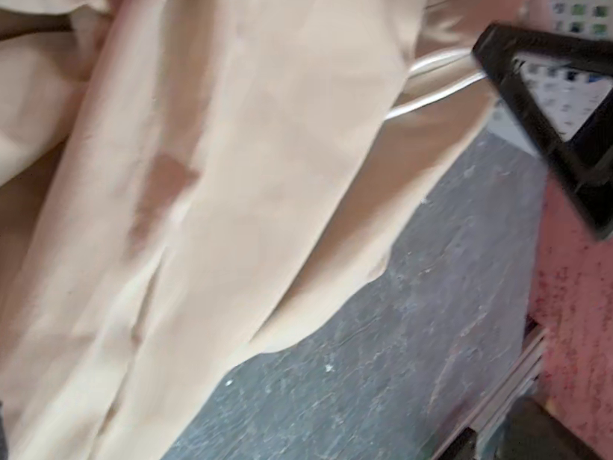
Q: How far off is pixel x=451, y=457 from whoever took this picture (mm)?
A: 577 mm
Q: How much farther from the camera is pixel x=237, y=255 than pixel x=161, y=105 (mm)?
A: 47 mm
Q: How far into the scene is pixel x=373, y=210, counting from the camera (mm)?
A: 248 mm
